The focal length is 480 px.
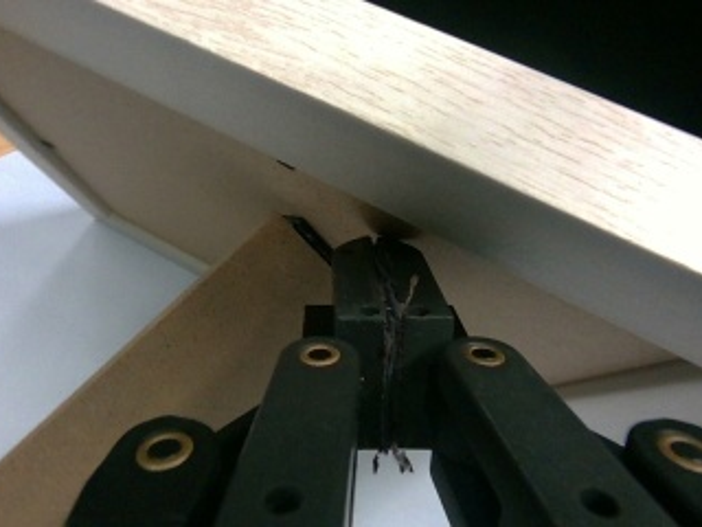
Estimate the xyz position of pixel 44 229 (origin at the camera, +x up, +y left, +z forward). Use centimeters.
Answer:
(1.9, 17.2, 25.6)

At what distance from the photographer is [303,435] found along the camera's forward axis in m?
0.057

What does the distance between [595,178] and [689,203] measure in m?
0.017

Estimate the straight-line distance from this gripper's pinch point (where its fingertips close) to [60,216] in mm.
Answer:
232

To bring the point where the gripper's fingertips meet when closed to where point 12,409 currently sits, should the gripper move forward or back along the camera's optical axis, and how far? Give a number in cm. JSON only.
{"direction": "forward", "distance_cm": 8.3}

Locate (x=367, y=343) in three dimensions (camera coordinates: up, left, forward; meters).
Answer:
(-0.014, -0.003, 0.082)

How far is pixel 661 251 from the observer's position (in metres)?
0.082

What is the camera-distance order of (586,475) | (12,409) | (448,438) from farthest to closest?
(12,409) > (448,438) > (586,475)

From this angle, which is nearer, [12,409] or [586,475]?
[586,475]

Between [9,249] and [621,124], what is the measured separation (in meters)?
0.280

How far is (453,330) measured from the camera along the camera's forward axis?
82mm

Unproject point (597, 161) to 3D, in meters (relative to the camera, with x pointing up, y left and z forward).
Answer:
(0.018, -0.043, 0.086)

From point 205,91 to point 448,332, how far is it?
0.228 ft

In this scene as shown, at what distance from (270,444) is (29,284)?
0.777ft

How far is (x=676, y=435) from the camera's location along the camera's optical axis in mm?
59

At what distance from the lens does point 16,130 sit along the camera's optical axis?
0.192 meters

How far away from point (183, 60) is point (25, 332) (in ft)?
0.622

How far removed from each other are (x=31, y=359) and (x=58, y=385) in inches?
0.77

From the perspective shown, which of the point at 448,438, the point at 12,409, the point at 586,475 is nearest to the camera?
the point at 586,475

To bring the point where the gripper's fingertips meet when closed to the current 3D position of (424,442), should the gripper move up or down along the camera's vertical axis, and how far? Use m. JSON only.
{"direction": "down", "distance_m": 0.026}

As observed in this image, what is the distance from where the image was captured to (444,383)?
7.3 centimetres

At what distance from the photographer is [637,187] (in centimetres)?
8.5

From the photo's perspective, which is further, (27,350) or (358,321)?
(27,350)

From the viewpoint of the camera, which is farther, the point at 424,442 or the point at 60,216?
the point at 60,216

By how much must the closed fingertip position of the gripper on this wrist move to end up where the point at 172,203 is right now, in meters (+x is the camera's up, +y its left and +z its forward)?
(0.033, 0.084, 0.092)

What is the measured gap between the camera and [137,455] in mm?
57

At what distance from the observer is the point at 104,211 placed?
25.6 cm
